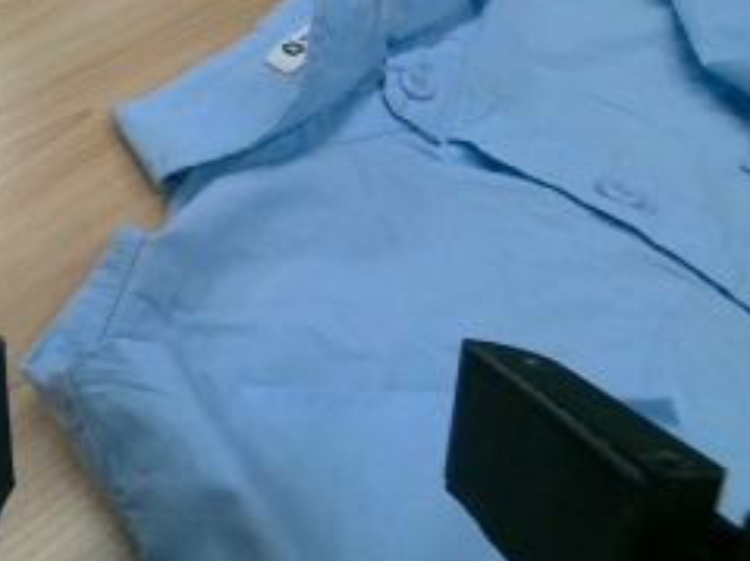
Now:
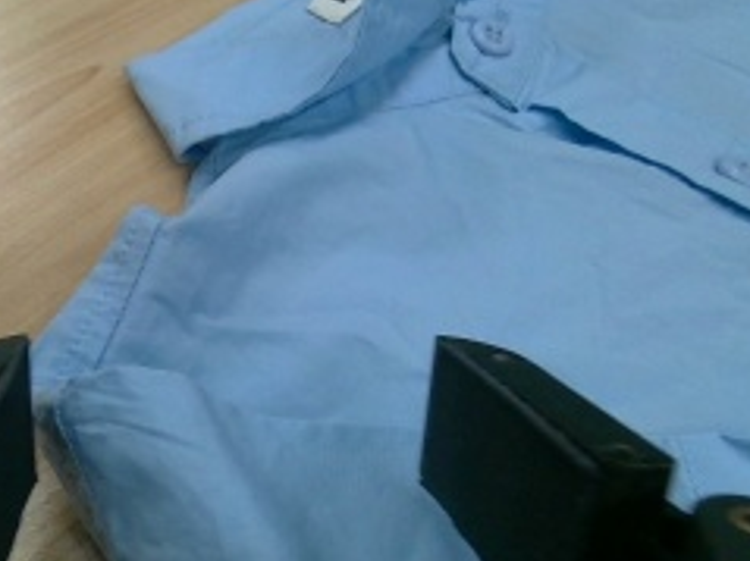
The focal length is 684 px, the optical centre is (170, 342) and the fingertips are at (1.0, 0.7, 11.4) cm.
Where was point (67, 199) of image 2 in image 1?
[64, 221]
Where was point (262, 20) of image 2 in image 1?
[226, 70]
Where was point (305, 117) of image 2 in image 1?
[262, 151]
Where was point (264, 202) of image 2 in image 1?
[229, 219]
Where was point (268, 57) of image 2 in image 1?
[231, 102]
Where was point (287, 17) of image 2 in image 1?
[247, 68]
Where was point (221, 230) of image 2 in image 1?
[194, 241]
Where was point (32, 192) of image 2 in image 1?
[34, 216]
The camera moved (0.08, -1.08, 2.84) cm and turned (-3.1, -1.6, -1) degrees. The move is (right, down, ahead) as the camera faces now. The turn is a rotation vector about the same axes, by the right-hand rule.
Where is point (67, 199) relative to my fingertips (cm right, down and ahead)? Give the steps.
Match in image 1: (64, 221)
Lens distortion: small, but the parallax is too slight for a reliable depth
Depth by eye ~ 16.0 cm
Right of the camera = (x - centre x) * depth / focal length = (67 - 170) * 16.0 / 684 = -2.4 cm
Down from the camera = (y - centre y) * depth / focal length = (199 - 342) * 16.0 / 684 = -3.3 cm
From the fingertips = (right, down, depth) - fingertips = (-2.4, -3.3, 16.0) - (1.0, 0.7, 11.4) = (-3.4, -4.0, 4.6) cm
Between the fingers? no
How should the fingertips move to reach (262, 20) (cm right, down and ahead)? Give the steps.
Match in image 1: (226, 70)
Lens distortion: small
Without the rotation = (226, 70) rotated by (3.1, 1.6, 1) degrees = (252, 27)
Disparity in x = 252 - 262 = -10 px
Pixels from centre = 252 - 170 = 82 px
Depth = (focal length * move right - pixels from centre * move ahead) / disparity = (684 * 0.08 - 82 * 2.84) / (-10) = (54.72 - 232.88) / (-10) = -178.16 / (-10) = 17.8 cm
Right of the camera = (x - centre x) * depth / focal length = (262 - 170) * 17.8 / 684 = 2.4 cm
Down from the camera = (y - centre y) * depth / focal length = (20 - 342) * 17.8 / 684 = -8.4 cm
From the fingertips = (right, down, depth) - fingertips = (2.4, -8.4, 17.8) - (1.0, 0.7, 11.4) = (1.4, -9.1, 6.4) cm
Between the fingers? no
